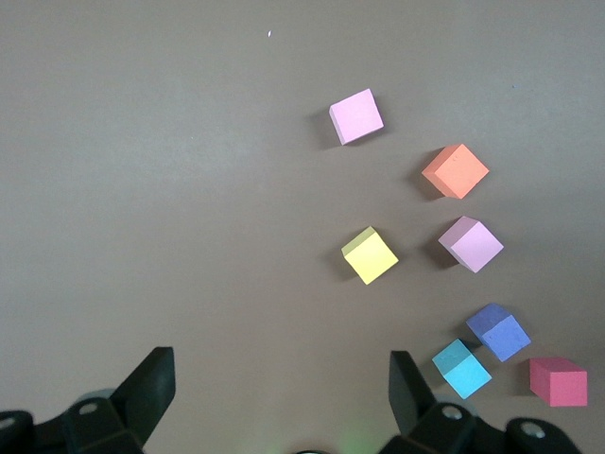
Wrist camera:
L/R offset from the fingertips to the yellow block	112 mm right
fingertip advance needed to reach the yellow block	412 mm
